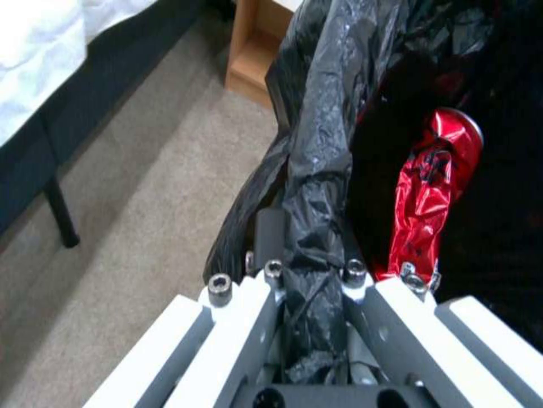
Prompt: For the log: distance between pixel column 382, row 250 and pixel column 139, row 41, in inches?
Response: Close to 22.0 in.

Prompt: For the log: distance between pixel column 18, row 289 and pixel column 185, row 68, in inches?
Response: Close to 26.9 in.

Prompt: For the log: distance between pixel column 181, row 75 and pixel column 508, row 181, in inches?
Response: Close to 37.3 in.

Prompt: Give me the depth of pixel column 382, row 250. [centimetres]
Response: Depth: 22.4 cm.

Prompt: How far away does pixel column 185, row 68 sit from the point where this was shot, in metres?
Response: Approximately 0.973 m.

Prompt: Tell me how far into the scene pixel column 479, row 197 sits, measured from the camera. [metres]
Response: Roughly 0.202 m from the viewpoint.

